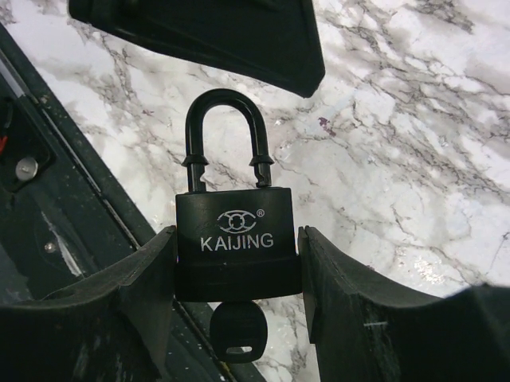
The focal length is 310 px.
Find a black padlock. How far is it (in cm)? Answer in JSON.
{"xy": [237, 256], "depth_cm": 13.2}
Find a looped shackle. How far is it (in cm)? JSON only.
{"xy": [217, 97], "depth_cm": 15.6}
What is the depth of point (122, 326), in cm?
7.4
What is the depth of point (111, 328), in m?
0.07
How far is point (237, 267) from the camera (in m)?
0.13
